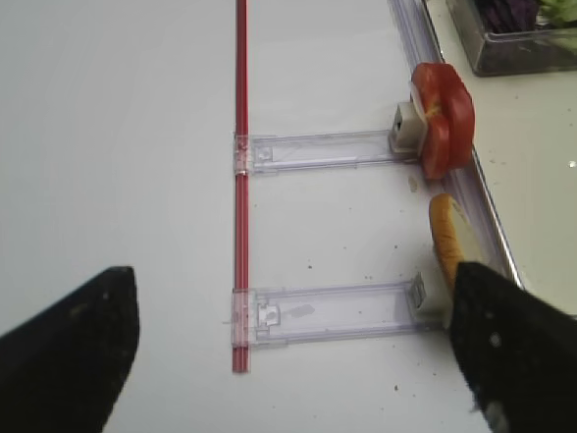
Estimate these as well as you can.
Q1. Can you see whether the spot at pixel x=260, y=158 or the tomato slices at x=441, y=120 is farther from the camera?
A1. spot at pixel x=260, y=158

